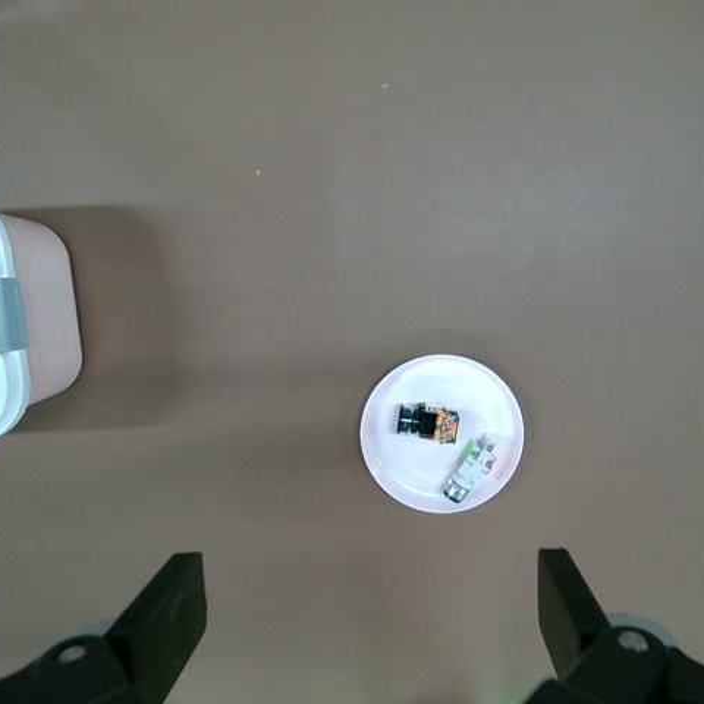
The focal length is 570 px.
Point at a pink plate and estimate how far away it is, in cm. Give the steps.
Pixel: (405, 470)
Endpoints: (384, 376), (498, 490)
Size in the image = sqrt((498 - 384)**2 + (490 - 376)**2) = 161 px
Real size ~ 18.4 cm
Depth = focal length * real size / size in the image = 570 * 18.4 / 161 = 65.1 cm
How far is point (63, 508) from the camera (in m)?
0.688
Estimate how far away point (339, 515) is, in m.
0.675
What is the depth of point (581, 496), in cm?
66.0
